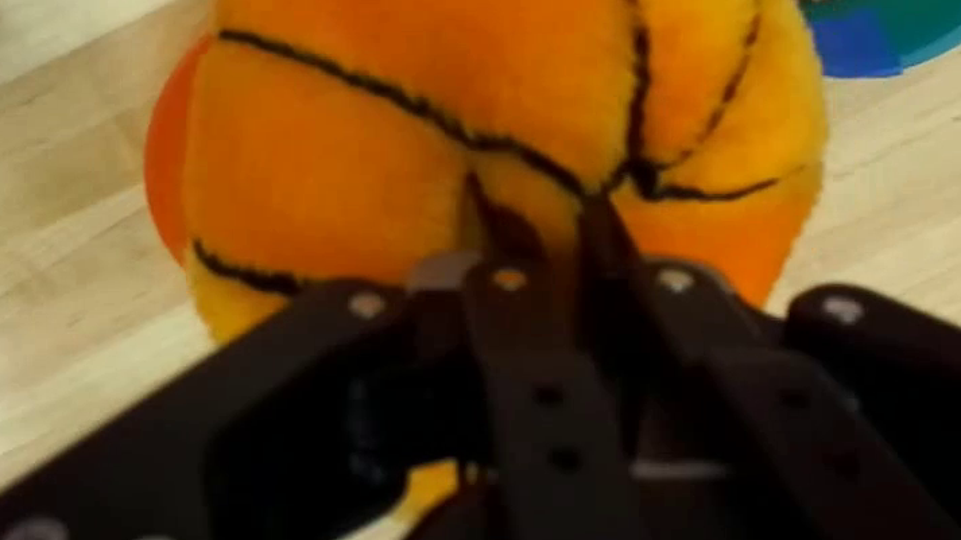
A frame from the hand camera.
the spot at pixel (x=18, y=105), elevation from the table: 0.0 inches
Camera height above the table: 11.7 inches
